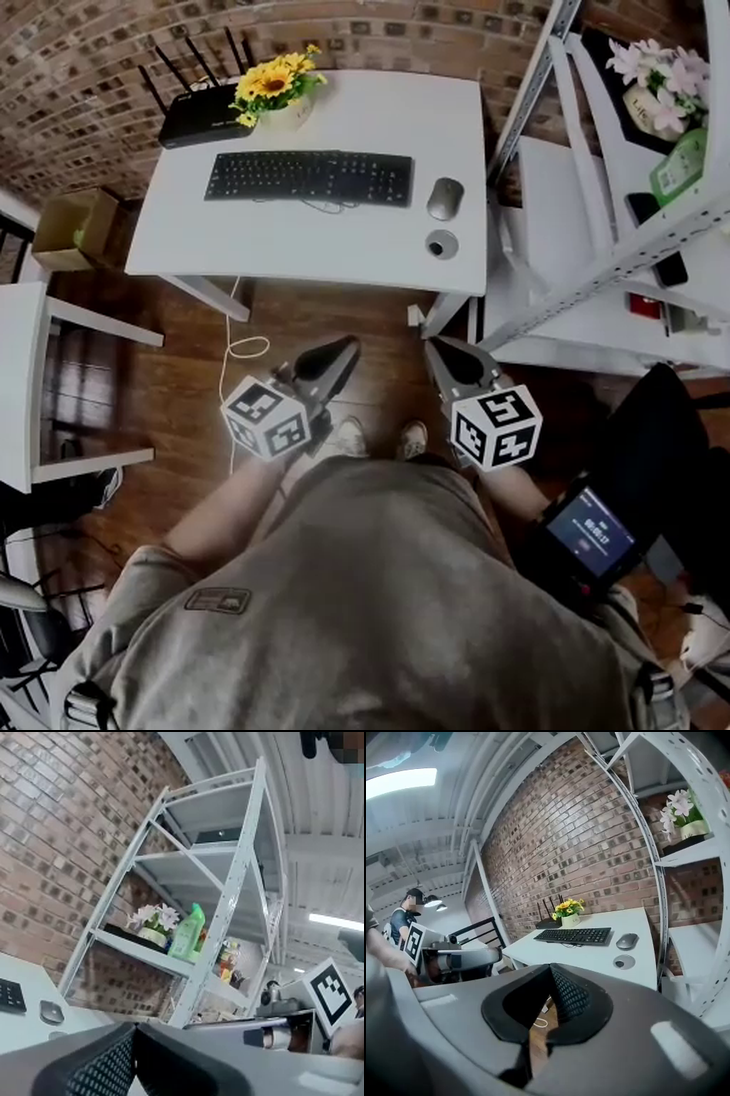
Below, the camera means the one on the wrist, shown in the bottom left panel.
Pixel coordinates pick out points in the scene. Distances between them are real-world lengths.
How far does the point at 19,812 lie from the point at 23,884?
0.292 m

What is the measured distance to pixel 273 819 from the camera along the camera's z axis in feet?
2.825

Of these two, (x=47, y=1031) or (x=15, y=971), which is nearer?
(x=47, y=1031)

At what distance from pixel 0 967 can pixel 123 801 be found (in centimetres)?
96.7

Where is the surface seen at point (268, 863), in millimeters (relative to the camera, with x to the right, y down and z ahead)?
(553, -318, 1156)

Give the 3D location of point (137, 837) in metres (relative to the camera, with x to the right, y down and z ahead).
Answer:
(-0.219, -0.413, 0.920)

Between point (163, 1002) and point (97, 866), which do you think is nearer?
point (97, 866)

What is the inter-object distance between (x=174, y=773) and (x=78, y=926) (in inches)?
49.08

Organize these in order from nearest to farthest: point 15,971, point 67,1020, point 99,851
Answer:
point 67,1020 < point 15,971 < point 99,851

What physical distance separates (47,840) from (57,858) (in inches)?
3.45

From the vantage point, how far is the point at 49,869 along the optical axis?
619mm

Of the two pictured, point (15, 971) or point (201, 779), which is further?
point (201, 779)

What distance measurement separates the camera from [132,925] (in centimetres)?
73.7

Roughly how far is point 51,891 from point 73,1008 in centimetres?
57.4

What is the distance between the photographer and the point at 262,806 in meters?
0.822

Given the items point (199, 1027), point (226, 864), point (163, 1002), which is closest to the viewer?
point (199, 1027)

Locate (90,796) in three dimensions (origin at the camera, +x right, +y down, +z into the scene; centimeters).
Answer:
(-39.9, -57.4, 72.5)

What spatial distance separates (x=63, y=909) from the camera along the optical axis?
27.22 inches

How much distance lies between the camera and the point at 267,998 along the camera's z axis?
21.6 centimetres

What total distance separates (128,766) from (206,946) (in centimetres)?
106.1

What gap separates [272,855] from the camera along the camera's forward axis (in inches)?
42.33

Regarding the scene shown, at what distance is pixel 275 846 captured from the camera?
39.76 inches

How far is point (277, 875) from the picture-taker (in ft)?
3.985
